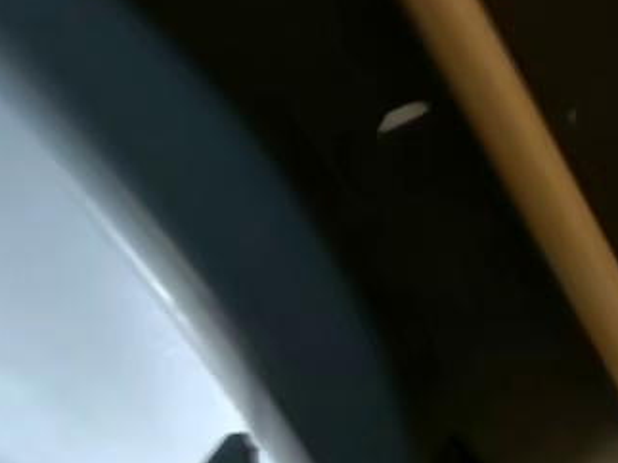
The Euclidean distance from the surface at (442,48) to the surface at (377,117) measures 0.5 inches.
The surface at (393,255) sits 3.6 inches from the camera.
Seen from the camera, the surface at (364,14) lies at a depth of 3.1 inches.
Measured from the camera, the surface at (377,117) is 3.3 inches away.
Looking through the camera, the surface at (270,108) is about 3.5 inches away.
